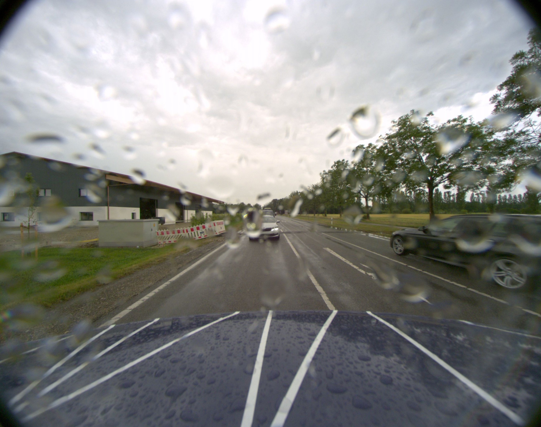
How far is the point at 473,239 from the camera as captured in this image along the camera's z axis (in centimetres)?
408

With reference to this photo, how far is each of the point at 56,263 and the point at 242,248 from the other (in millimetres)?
8141

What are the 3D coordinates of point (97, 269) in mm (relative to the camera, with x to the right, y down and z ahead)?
(-7193, 2213, 7869)

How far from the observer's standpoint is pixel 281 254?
7.63 meters

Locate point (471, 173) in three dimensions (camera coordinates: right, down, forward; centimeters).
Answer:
(1801, -374, 1709)

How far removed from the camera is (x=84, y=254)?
1028cm

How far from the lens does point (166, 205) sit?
44047 millimetres

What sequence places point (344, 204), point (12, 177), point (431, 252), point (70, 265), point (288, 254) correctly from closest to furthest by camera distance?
point (431, 252) → point (288, 254) → point (70, 265) → point (12, 177) → point (344, 204)

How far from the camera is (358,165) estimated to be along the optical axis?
28.7 meters

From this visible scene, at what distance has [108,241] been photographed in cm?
1352

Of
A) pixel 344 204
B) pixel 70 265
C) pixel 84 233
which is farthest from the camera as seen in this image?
pixel 344 204

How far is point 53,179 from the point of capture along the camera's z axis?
2726 cm

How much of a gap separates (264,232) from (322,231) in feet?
26.1

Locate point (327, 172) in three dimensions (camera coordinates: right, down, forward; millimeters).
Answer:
(9699, -7586, 33143)

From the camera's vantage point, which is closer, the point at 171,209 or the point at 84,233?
the point at 84,233

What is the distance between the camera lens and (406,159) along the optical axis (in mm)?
23217

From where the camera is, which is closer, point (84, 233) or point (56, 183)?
point (84, 233)

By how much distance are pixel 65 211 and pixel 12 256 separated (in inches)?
981

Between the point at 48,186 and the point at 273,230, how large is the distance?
36.6 meters

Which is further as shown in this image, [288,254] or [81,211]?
[81,211]

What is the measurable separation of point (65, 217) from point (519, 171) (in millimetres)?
48711

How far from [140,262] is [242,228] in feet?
40.9

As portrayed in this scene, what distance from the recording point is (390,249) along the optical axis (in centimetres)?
840
